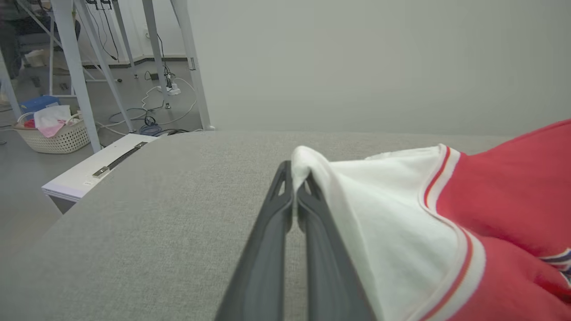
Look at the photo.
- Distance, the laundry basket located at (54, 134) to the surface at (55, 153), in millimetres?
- 134mm.
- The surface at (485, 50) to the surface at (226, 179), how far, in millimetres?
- 718mm.
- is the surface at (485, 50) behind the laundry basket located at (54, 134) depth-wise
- No.
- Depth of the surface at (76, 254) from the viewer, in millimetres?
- 223mm.
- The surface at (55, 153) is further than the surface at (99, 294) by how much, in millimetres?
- 850mm.
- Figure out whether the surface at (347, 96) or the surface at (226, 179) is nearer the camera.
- The surface at (226, 179).
